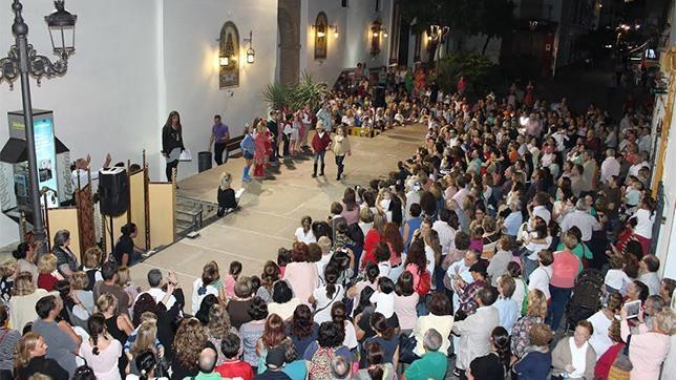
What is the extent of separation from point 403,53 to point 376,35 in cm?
434

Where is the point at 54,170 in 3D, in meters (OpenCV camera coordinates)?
(-4.77, -0.33, 11.19)

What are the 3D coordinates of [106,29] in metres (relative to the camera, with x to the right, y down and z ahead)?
(-4.56, -3.15, 13.10)

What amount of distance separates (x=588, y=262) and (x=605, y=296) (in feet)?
7.72

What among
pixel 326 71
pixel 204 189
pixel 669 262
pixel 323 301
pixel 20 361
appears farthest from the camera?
pixel 326 71

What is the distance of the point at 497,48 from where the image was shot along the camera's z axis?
4003 centimetres

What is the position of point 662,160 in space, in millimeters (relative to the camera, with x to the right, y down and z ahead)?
(5680, -523, 11633)

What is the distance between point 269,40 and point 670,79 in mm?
10604

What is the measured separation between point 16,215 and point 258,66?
9255mm

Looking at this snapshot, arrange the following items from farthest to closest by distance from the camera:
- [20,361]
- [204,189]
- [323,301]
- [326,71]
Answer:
[326,71]
[204,189]
[323,301]
[20,361]

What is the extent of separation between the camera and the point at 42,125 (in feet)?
35.8

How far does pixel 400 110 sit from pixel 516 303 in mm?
16628

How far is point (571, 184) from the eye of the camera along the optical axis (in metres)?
11.5

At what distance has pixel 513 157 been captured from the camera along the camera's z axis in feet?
43.3

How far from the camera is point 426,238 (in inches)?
324

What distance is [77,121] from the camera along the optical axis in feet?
41.7

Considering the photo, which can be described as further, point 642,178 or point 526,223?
point 642,178

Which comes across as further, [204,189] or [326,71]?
[326,71]

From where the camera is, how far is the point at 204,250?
1127 cm

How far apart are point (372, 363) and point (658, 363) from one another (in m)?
2.59

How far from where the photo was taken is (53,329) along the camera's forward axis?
18.9 feet

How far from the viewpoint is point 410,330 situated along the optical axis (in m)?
6.75

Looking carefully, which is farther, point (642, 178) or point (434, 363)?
point (642, 178)
